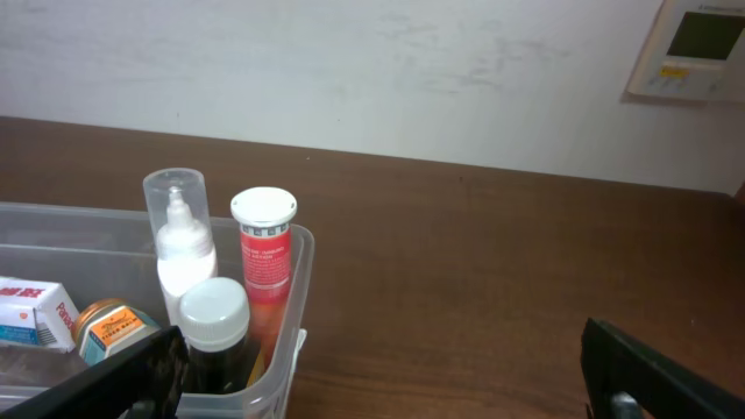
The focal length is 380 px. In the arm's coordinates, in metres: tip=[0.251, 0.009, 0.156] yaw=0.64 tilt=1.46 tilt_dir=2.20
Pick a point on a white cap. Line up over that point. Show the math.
White cap: pixel (213, 307)
Spot straight below the gripper: below the image
Offset right in the image ≈ -0.067 m
Offset up in the image ≈ 0.060 m
Image right, in the arm's axes = (cos(yaw), sin(yaw)) = (cos(0.64), sin(0.64)) = (0.802, 0.597)
Image up, in the arm's axes = (-sin(yaw), cos(yaw)) = (-0.597, 0.802)
Move = offset right × image right + offset up × image up = -0.067 × (0.802, 0.597) + 0.060 × (-0.597, 0.802) = (-0.090, 0.008) m
Target = tip + move = (0.251, 0.009) + (-0.090, 0.008) = (0.161, 0.017) m
Distance to move = √((-0.090)² + 0.008²) = 0.090 m
Lined up before moving (within 0.02 m)? 0.090 ≥ 0.02, so no
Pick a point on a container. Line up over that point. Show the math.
Container: pixel (84, 248)
Spot straight below the gripper: below the image
Offset right in the image ≈ -0.191 m
Offset up in the image ≈ 0.144 m
Image right, in the arm's axes = (cos(yaw), sin(yaw)) = (cos(0.64), sin(0.64)) = (0.802, 0.597)
Image up, in the arm's axes = (-sin(yaw), cos(yaw)) = (-0.597, 0.802)
Move = offset right × image right + offset up × image up = -0.191 × (0.802, 0.597) + 0.144 × (-0.597, 0.802) = (-0.239, 0.001) m
Target = tip + move = (0.251, 0.009) + (-0.239, 0.001) = (0.012, 0.010) m
Distance to move = √((-0.239)² + 0.001²) = 0.239 m
Lined up before moving (within 0.02 m)? 0.239 ≥ 0.02, so no
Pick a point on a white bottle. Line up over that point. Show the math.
White bottle: pixel (187, 260)
Spot straight below the gripper: below the image
Offset right in the image ≈ -0.095 m
Offset up in the image ≈ 0.097 m
Image right, in the arm's axes = (cos(yaw), sin(yaw)) = (cos(0.64), sin(0.64)) = (0.802, 0.597)
Image up, in the arm's axes = (-sin(yaw), cos(yaw)) = (-0.597, 0.802)
Move = offset right × image right + offset up × image up = -0.095 × (0.802, 0.597) + 0.097 × (-0.597, 0.802) = (-0.134, 0.021) m
Target = tip + move = (0.251, 0.009) + (-0.134, 0.021) = (0.117, 0.030) m
Distance to move = √((-0.134)² + 0.021²) = 0.136 m
Lined up before moving (within 0.02 m)? 0.136 ≥ 0.02, so no
